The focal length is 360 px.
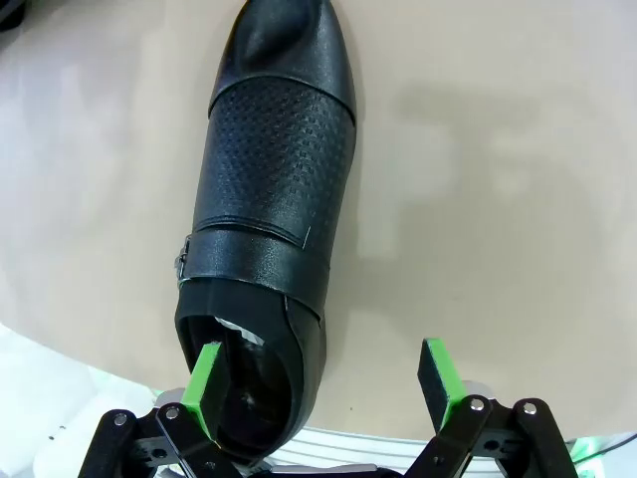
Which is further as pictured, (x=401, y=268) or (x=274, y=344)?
(x=401, y=268)

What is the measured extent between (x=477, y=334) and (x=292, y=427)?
0.443ft

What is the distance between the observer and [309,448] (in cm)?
49.5

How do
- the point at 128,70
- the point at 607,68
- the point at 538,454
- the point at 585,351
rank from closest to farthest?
the point at 538,454 → the point at 607,68 → the point at 585,351 → the point at 128,70

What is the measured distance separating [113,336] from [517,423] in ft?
1.191

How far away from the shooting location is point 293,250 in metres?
0.162

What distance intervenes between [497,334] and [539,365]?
0.047 m

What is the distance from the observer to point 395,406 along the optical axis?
0.255 meters

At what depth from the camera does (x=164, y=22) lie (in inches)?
8.40

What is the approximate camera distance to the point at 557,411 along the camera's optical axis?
0.724ft

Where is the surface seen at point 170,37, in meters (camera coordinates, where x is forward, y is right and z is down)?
(0.216, -0.108, -0.147)

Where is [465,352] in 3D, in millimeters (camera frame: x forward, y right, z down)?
(227, 99, 76)

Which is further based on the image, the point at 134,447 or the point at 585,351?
the point at 585,351

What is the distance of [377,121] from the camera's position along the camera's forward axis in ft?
0.658

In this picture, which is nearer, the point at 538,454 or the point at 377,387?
the point at 538,454

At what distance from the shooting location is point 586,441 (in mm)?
344

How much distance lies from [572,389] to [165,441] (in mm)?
275

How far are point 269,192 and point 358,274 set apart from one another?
3.72 inches

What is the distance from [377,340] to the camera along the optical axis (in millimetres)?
242

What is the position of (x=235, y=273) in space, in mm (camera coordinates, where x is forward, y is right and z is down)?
(154, -37, 14)

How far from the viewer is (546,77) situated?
16.5 centimetres

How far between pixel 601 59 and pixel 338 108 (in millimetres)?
167

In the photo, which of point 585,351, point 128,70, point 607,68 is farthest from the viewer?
point 128,70
